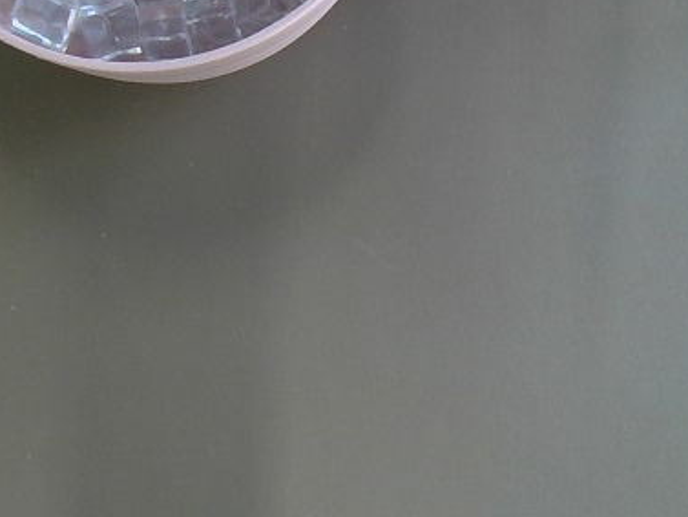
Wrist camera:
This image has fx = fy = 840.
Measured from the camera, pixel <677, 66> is 387 mm away.
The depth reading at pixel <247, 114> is 391 mm.
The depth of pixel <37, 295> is 386 mm.
